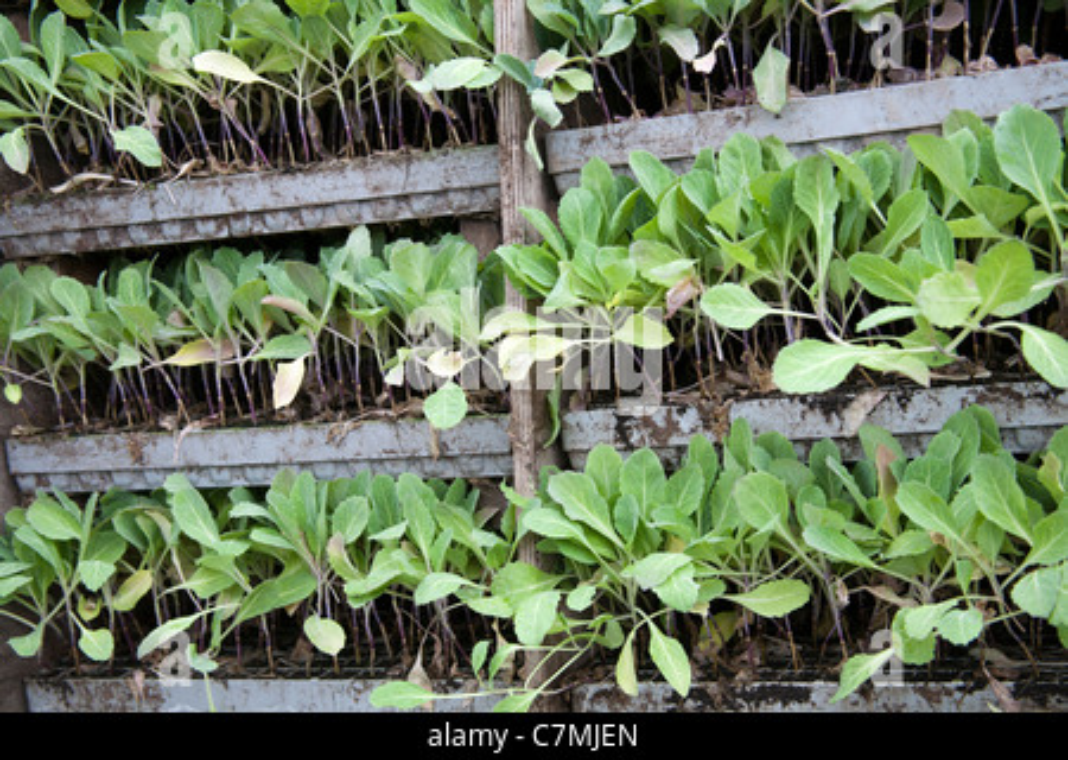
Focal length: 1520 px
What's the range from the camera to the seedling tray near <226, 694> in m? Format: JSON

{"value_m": 1.29}

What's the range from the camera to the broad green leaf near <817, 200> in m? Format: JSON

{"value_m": 1.11}

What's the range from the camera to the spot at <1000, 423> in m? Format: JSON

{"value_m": 1.12}

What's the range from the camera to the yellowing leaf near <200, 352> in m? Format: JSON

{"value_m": 1.30}

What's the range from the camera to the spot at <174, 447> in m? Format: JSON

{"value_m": 1.32}

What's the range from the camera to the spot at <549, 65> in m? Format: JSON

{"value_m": 1.20}

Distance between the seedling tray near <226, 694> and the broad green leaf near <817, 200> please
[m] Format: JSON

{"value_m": 0.64}

